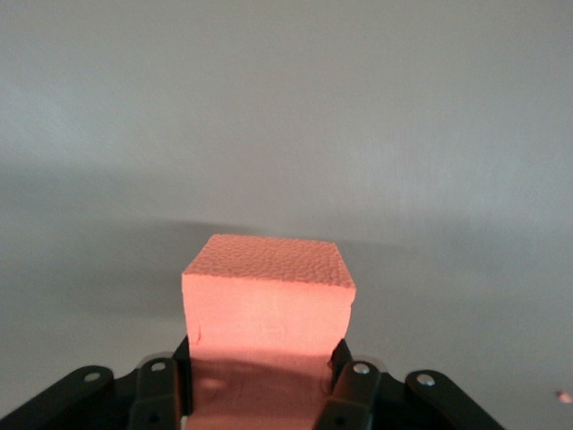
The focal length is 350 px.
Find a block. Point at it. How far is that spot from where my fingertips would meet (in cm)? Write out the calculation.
Where the fingertips would meet: at (267, 350), depth ≈ 16.4 cm
Block: at (267, 300), depth ≈ 13.1 cm
Forward = object depth - fingertip depth = 13.1 - 16.4 = -3.3 cm
Right of the fingertips ≈ 0.2 cm
Down from the fingertips ≈ -3.1 cm
Total distance = √(forward² + right² + down²) = √((-3.3)² + 0.2² + (-3.1)²) = 4.5 cm
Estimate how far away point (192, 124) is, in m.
0.246
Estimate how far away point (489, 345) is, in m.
0.284
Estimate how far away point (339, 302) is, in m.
0.131
